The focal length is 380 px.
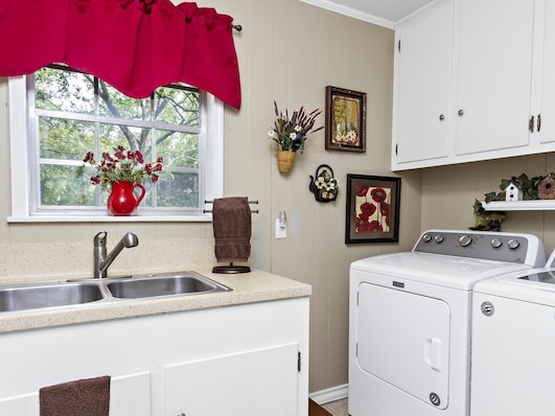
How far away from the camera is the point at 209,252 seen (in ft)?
6.54

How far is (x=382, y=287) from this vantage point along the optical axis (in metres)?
1.97

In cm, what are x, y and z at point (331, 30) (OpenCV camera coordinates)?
(35, -113, 242)

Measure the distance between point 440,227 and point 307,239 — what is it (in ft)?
3.35

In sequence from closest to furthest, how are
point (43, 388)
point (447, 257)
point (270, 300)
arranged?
point (43, 388)
point (270, 300)
point (447, 257)

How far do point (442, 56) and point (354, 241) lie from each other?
1.25 m

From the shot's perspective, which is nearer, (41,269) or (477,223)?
(41,269)

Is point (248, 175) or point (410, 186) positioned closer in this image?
point (248, 175)

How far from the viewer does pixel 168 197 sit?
6.75 feet

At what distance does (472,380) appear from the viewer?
5.10 feet

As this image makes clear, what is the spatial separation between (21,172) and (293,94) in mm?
1462

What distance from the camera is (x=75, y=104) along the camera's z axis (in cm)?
186

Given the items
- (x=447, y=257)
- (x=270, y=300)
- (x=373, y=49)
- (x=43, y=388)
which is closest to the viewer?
(x=43, y=388)

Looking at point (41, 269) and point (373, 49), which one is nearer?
point (41, 269)

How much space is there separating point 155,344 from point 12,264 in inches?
32.8

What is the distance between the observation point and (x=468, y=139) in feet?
6.95

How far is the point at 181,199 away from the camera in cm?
209

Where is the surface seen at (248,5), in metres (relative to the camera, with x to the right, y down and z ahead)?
(-0.16, -1.13, 2.15)

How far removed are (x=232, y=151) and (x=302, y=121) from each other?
47 centimetres

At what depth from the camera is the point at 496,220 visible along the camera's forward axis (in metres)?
2.27

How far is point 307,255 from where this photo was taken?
236cm

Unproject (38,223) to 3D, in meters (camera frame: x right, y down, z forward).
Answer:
(-1.05, 0.07, 1.67)

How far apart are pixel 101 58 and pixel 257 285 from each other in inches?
48.9
